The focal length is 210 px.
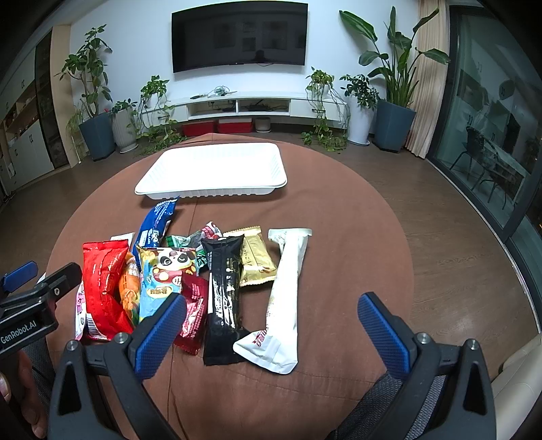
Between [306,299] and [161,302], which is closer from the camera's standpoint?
[161,302]

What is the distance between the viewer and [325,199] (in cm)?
37.6

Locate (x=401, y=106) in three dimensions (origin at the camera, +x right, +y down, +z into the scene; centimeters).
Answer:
(133.9, -132.3, 152.6)

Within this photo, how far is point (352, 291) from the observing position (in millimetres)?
239

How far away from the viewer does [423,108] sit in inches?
61.38

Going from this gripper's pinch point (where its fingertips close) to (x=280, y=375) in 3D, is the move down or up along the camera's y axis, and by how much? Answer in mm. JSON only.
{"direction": "down", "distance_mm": 100}

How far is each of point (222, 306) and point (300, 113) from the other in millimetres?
1986

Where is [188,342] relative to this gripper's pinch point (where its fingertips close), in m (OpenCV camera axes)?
(-0.079, 0.065, 0.035)

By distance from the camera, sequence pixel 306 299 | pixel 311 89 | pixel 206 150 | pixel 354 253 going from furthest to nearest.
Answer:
pixel 311 89, pixel 206 150, pixel 354 253, pixel 306 299

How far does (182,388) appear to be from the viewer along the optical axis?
14.8cm

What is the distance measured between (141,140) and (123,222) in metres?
2.245

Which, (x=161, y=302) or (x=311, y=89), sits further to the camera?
(x=311, y=89)

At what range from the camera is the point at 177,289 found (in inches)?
7.04

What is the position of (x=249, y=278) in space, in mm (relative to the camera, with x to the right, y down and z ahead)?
(-27, 51, 236)

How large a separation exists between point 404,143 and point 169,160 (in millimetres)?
2644

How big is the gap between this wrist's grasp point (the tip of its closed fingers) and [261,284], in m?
0.121

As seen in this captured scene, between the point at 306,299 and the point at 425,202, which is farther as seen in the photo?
the point at 425,202

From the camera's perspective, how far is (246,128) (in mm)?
1944

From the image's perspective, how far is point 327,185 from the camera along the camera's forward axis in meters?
0.414

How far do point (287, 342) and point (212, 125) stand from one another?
2236 mm

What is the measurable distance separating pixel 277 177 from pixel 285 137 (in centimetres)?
176.4

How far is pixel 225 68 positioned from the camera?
5.256 feet

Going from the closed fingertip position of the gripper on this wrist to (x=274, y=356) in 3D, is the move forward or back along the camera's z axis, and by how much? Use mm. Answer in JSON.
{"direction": "forward", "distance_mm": 30}

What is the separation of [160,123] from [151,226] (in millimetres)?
2098

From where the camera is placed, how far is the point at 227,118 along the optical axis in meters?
1.861

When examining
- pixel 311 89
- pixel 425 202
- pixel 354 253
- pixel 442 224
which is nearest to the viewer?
pixel 354 253

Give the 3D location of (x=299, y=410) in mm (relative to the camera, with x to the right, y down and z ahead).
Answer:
(25, 164, 139)
